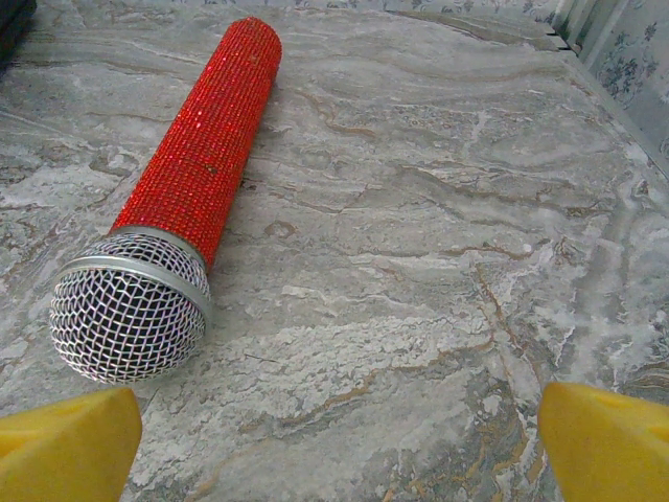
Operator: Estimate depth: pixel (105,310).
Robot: approximately 12.5 cm
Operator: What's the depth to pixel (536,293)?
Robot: approximately 18.8 cm
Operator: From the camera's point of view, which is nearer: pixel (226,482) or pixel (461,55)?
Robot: pixel (226,482)
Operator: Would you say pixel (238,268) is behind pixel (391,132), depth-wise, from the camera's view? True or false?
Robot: false
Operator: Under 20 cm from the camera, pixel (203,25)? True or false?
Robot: false
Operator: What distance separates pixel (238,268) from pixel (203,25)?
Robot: approximately 24.8 cm
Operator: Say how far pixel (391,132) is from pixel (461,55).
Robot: approximately 12.7 cm
